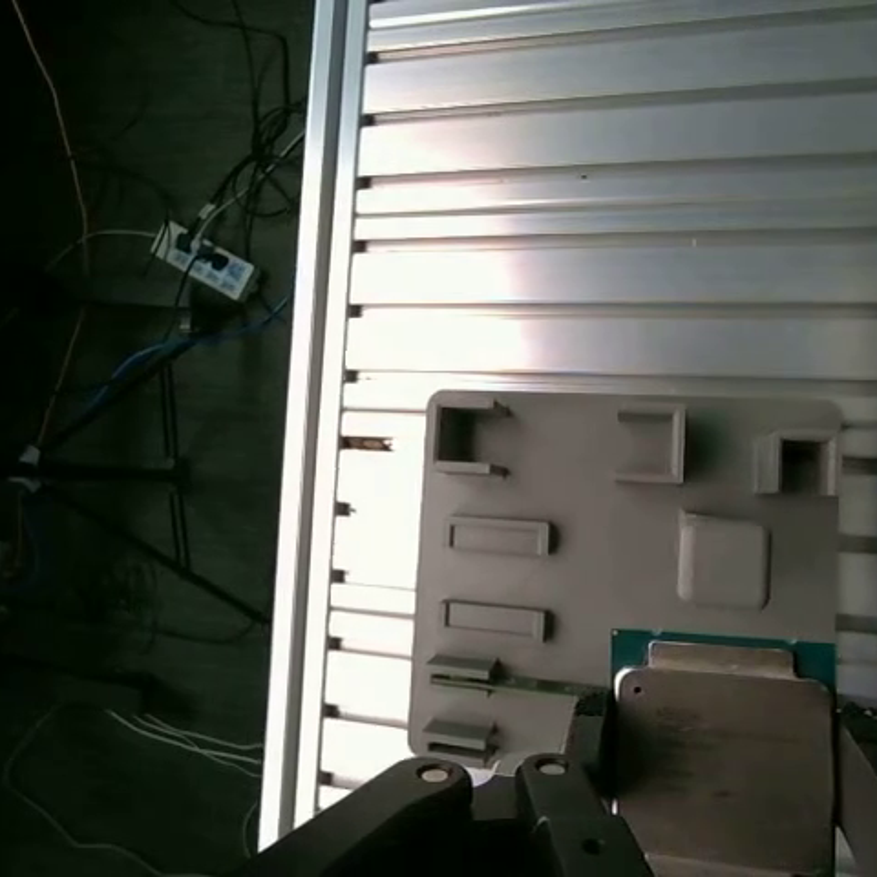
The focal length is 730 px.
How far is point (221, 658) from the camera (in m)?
1.19
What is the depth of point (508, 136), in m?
0.40
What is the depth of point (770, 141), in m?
0.36
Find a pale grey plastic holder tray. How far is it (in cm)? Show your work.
Location: (585, 519)
Opposite edges: (419, 577), (835, 588)
Size in pixels = sqrt((835 - 419)^2 + (588 - 577)^2) = 416 px
Real size: about 20.2 cm
Distance from the camera = focal length * real size / size in pixels = 730 * 20.2 / 416 = 35.4 cm
